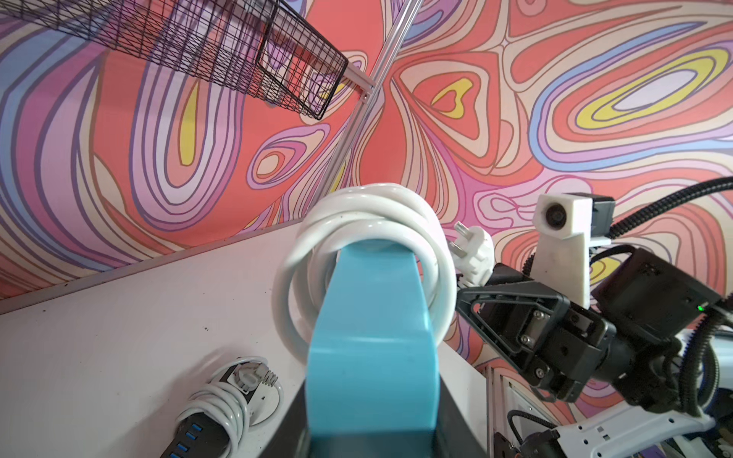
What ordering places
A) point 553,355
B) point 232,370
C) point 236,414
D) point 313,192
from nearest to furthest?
point 553,355
point 236,414
point 232,370
point 313,192

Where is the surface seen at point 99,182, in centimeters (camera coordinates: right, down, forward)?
(-38.4, -5.7, 36.5)

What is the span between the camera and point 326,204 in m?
0.105

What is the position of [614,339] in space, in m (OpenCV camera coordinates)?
(0.202, 0.088, 0.210)

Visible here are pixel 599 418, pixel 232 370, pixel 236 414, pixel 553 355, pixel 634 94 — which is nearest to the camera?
pixel 553 355

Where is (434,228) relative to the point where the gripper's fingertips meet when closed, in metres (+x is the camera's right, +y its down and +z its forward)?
(0.027, -0.049, 0.012)

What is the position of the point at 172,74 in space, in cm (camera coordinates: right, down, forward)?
(-28.2, -20.4, 37.0)

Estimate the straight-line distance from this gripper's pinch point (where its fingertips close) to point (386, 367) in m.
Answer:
0.039

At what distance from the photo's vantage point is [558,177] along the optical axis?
2.029 feet

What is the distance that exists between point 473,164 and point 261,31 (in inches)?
21.71

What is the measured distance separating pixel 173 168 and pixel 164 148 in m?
0.039

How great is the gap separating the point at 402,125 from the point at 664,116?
0.562 m

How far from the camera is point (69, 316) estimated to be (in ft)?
1.147

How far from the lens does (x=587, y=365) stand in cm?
18.6

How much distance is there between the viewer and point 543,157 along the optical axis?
62.3 cm

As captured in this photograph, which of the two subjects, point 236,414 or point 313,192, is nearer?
point 236,414

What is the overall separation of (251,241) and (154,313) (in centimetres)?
26.7

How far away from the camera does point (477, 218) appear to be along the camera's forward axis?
2.326 feet

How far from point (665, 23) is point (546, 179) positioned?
1.083 ft

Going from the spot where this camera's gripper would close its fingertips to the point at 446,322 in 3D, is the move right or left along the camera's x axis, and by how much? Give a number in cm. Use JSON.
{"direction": "right", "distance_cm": 3.1}

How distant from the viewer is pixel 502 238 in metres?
0.692

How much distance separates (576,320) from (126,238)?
0.629 m

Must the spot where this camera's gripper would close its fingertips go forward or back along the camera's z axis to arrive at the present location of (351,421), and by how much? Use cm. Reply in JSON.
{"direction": "back", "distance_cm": 3.3}

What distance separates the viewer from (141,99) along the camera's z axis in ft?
1.163

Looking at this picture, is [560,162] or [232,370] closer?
[232,370]

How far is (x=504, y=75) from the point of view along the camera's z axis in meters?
0.630

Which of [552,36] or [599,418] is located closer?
[599,418]
